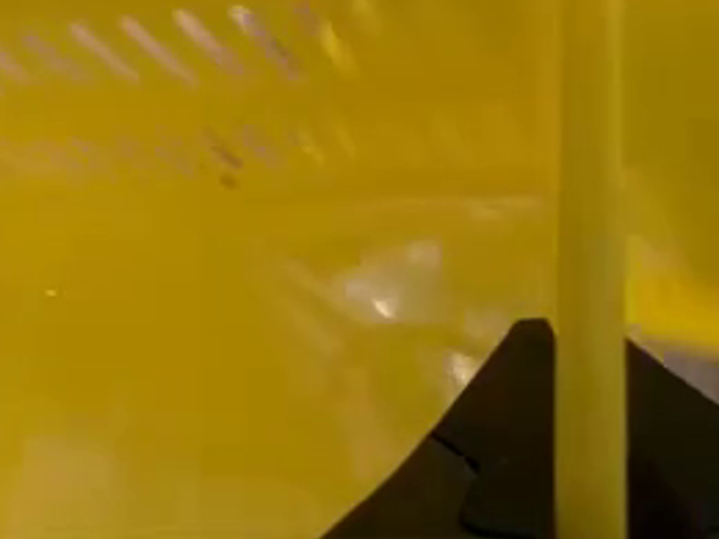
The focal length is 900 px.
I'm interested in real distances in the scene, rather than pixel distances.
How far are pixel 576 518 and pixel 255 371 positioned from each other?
0.104 m

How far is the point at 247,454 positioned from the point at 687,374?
0.163 meters

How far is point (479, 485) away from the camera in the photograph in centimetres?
6.7

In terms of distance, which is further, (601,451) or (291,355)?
(291,355)

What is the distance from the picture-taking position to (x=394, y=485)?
0.222 ft

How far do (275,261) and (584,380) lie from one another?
0.101 metres

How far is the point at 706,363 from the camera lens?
0.273 m

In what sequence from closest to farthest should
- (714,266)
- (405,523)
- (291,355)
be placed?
(405,523) < (291,355) < (714,266)

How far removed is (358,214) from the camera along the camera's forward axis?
16.4cm

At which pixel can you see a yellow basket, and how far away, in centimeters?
[134,230], 17.4 centimeters

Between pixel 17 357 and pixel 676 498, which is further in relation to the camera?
pixel 17 357

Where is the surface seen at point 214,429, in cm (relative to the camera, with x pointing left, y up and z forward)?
(2.5, -2.8, 16.8)

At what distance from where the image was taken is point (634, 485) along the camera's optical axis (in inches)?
2.74

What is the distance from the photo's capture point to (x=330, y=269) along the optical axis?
16.4 centimetres

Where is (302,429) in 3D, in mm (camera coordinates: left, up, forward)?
(9, -28, 164)

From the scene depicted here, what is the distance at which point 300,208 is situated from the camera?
0.167 metres

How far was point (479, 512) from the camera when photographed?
0.063 metres

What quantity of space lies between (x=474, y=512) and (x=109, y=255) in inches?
4.95
